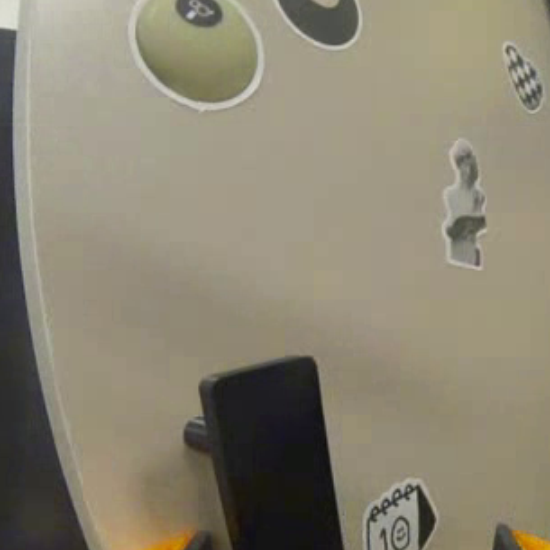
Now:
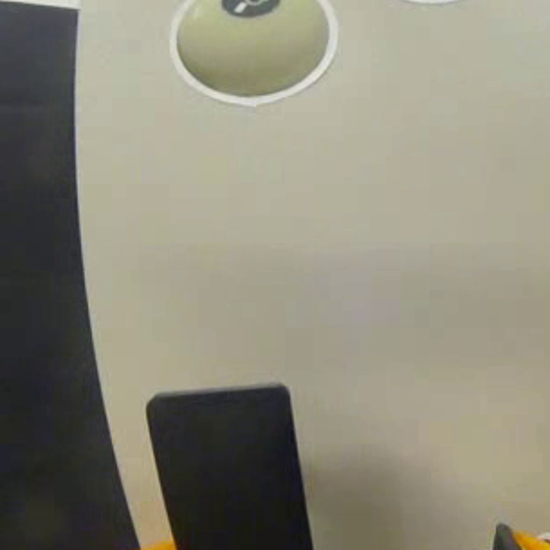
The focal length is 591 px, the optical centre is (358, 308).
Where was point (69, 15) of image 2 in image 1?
[6, 35]
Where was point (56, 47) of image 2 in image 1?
out of view
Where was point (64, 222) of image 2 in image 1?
out of view
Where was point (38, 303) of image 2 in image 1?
out of view
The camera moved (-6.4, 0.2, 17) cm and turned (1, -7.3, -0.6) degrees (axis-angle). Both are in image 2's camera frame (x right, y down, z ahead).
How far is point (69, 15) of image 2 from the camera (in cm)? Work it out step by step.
Same point in image 1: (6, 35)
Lens distortion: too large to triangulate
Depth ≈ 95.4 cm
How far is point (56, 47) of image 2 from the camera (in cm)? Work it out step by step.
Same point in image 1: out of view, so can't triangulate
Depth ≈ 93.1 cm
